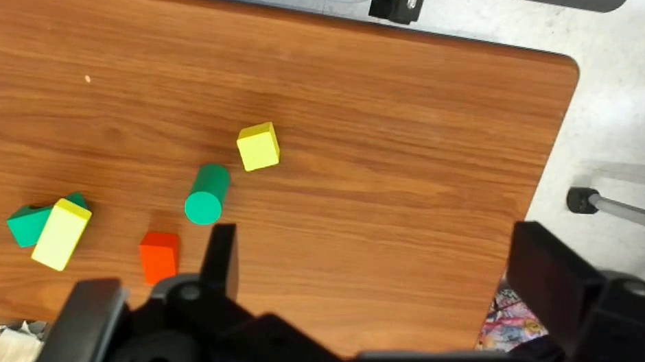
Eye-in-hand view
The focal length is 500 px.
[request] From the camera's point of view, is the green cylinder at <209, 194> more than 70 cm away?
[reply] No
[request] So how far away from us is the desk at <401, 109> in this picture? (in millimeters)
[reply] 433 mm from the camera.
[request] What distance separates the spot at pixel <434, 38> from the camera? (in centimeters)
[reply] Around 41.6 cm.
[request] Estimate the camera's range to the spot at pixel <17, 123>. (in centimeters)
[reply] Close to 42.8 cm.
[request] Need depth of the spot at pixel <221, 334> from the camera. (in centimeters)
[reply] About 9.3 cm.
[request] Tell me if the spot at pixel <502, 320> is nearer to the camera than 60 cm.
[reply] No
